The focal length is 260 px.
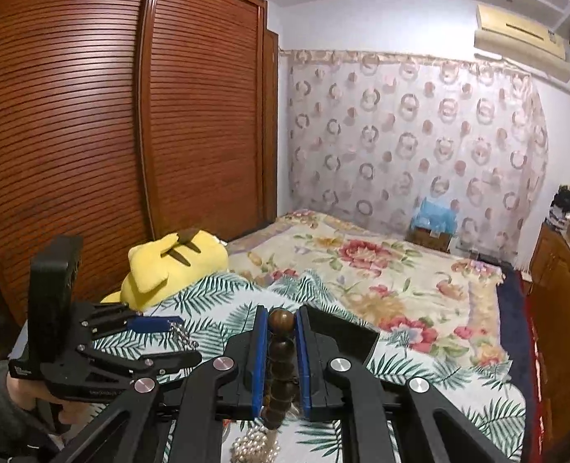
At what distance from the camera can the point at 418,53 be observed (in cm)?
145.0

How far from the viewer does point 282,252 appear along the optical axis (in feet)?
3.93

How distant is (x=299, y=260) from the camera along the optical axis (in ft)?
3.82

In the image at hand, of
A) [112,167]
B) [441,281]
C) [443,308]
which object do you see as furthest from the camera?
[441,281]

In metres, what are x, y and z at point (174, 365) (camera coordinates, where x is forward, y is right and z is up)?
(0.171, -0.089, -0.106)

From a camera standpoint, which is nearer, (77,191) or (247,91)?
(77,191)

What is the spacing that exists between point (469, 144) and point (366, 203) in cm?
104.1

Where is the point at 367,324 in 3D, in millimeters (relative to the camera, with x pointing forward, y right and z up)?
(767, 273, -301)

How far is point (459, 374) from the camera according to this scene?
0.918ft

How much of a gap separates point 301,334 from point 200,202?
1.13 meters

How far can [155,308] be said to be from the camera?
445 millimetres

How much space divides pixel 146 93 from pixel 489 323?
5.167 ft

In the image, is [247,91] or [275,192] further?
[275,192]

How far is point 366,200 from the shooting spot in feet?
6.97

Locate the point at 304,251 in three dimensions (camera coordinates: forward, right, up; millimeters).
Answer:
(1246, 95, -99)

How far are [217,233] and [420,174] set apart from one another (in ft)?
5.22

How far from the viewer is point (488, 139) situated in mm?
1381

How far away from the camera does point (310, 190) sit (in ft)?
7.84

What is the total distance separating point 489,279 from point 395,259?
54.2 cm

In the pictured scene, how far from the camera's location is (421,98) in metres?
1.59

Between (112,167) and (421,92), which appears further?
(421,92)

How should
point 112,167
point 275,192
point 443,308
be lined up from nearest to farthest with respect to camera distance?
point 112,167
point 443,308
point 275,192

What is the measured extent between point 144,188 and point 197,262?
39.1 cm
